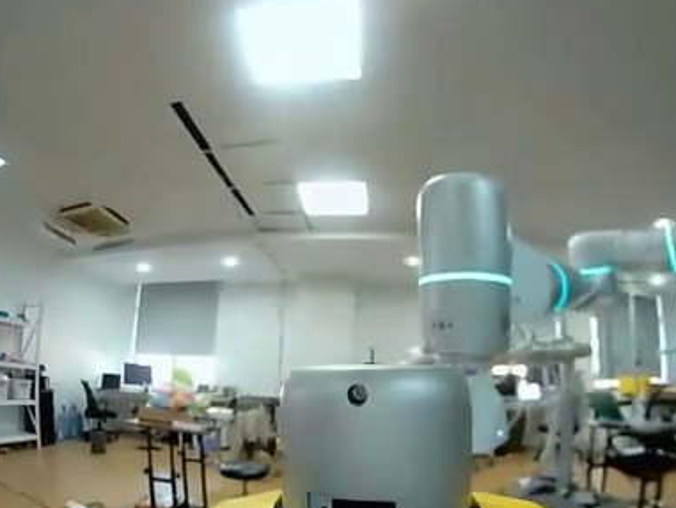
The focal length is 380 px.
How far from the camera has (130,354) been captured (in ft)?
17.223

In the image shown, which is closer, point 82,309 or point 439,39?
point 439,39

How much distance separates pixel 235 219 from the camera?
388.4 cm

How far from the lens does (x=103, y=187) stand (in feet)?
9.821

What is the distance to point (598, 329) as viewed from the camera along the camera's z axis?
3.993 m

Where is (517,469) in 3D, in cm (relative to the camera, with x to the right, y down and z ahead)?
(181.7, 214.9, 304.8)

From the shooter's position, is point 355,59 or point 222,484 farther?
point 222,484

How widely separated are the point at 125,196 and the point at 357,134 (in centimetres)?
227.4

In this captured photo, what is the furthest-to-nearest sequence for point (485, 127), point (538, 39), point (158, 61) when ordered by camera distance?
point (485, 127) > point (158, 61) > point (538, 39)

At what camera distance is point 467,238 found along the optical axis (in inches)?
13.61

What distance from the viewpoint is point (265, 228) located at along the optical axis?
161.70 inches

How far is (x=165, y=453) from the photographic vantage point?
3.589 m

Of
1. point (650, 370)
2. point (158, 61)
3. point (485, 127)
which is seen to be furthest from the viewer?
point (650, 370)

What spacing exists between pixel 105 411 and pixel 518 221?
5780 mm

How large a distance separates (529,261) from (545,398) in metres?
4.517

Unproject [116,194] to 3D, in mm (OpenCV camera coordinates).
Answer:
(-2123, -674, 3151)

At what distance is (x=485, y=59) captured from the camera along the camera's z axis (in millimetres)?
1788

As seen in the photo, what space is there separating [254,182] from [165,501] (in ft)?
8.457

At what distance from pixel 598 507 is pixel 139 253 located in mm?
5170

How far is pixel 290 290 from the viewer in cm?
512.5

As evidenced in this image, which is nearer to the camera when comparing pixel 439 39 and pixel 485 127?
pixel 439 39

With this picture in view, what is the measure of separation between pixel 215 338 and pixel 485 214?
5.043m

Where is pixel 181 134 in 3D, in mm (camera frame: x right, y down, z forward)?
(-1130, -909, 2480)
